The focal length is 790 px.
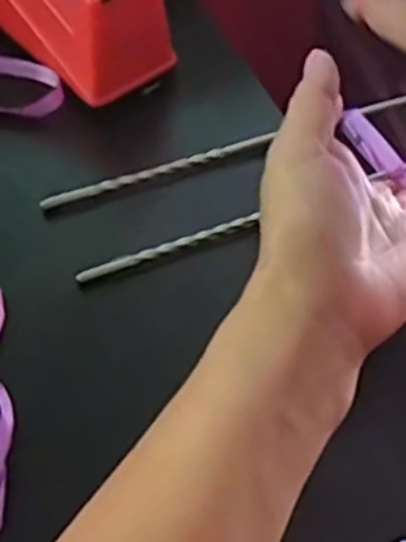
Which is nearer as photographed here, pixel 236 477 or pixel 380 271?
pixel 236 477

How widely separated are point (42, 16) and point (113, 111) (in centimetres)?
6.5

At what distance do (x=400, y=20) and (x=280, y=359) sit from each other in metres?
0.16

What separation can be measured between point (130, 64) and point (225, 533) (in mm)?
281

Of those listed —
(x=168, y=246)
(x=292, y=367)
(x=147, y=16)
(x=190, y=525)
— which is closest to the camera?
(x=190, y=525)

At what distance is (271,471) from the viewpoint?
0.28 metres

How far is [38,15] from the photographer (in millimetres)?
449

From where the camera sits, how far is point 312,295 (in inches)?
11.52

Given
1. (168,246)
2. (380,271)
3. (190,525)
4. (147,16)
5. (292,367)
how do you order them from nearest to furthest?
1. (190,525)
2. (292,367)
3. (380,271)
4. (168,246)
5. (147,16)

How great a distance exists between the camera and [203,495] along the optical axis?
0.859 feet

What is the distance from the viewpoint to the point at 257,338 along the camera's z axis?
11.45 inches

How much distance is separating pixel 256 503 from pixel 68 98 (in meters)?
0.28

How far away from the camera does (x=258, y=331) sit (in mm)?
292

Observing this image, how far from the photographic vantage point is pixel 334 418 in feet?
0.99

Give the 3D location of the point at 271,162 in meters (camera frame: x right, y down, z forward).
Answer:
(0.028, -0.043, 0.320)

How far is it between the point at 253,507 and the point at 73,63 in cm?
27.7

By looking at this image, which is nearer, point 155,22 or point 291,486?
point 291,486

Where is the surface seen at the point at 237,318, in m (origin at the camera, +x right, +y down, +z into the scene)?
(0.013, 0.018, 0.300)

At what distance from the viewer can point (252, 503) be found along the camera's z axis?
0.27m

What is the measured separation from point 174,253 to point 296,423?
0.441 ft

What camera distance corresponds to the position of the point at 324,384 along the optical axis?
0.30m

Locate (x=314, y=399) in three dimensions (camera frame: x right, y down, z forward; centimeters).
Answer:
(4.3, 4.9, 29.5)
